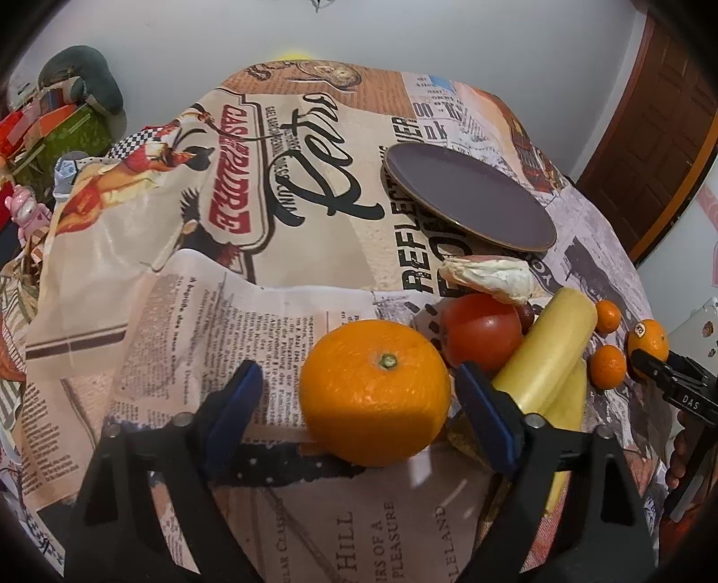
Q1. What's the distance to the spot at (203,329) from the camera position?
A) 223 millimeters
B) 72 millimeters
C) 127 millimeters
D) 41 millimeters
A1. C)

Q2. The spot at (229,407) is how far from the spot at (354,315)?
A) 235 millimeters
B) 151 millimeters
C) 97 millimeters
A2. C)

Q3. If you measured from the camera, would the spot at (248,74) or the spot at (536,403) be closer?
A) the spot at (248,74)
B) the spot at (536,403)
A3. B)

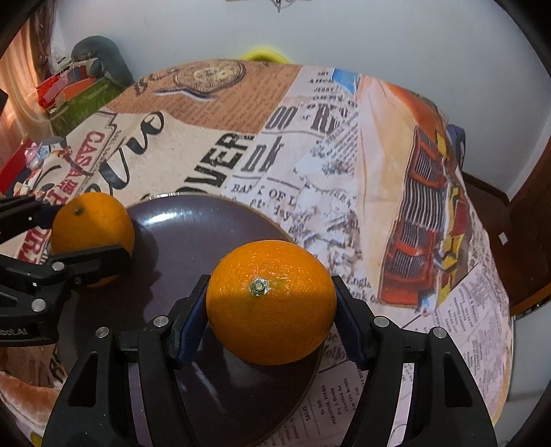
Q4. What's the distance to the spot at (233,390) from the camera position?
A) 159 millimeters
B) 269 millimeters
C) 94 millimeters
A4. C)

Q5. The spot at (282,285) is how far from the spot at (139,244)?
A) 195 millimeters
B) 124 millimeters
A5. B)

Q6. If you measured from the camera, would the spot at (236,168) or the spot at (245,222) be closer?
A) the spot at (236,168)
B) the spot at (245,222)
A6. B)

